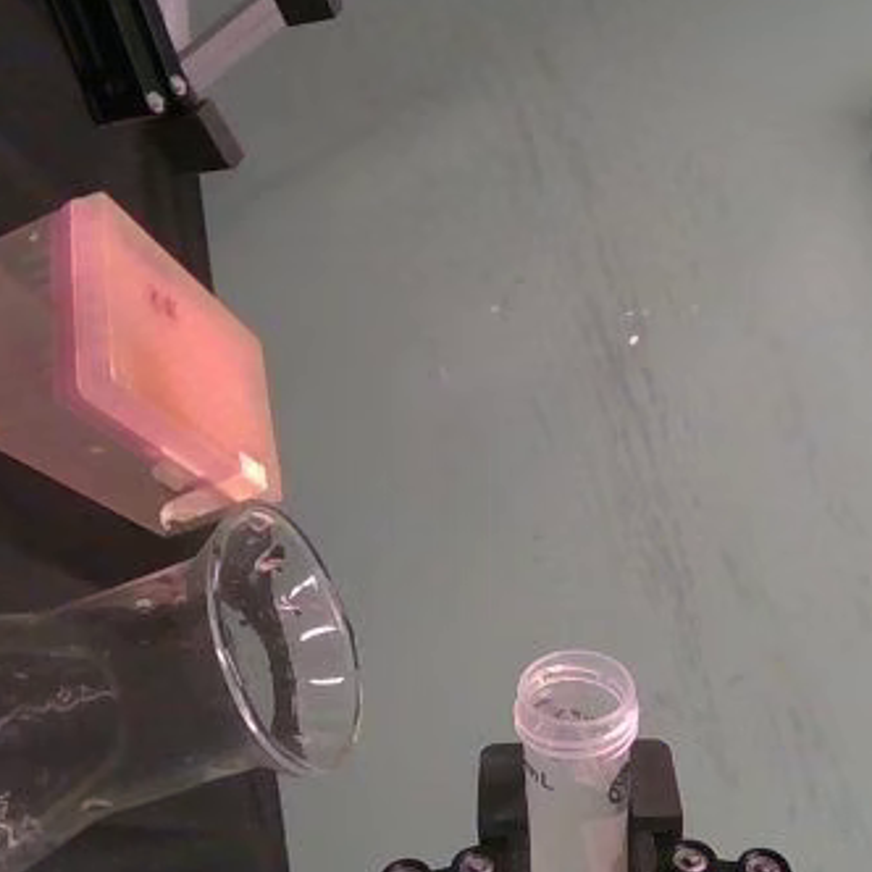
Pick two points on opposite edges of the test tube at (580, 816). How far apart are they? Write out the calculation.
True span ≈ 1.4 cm
Endpoints: (529, 816), (626, 816)
Span in the image = 626 − 529 = 97 px
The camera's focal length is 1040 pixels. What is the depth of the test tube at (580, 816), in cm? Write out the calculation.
Depth = focal length × true span ÷ span in the image = 1040 × 1.4 ÷ 97 = 15.0 cm
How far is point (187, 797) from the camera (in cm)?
37.9
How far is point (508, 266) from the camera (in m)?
0.939
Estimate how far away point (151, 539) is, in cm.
41.4
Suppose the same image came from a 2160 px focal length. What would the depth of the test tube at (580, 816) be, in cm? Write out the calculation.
Depth = focal length × true span ÷ span in the image = 2160 × 1.4 ÷ 97 = 31.2 cm
